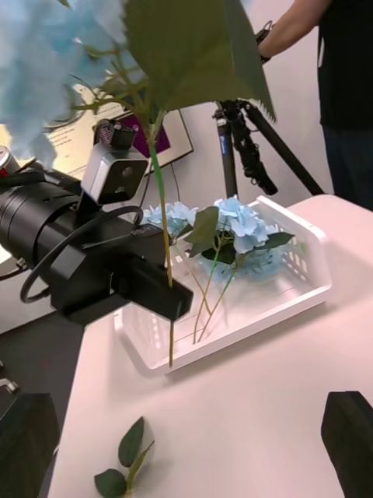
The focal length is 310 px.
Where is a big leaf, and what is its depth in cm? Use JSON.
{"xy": [130, 447], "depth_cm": 42.4}
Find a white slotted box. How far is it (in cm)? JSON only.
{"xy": [305, 275], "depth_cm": 56.5}
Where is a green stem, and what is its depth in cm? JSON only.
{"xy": [235, 270], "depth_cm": 63.4}
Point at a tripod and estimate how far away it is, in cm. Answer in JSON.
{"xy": [231, 123], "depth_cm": 95.5}
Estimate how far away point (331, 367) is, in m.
0.417
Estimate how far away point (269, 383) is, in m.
0.435
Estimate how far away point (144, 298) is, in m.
0.250
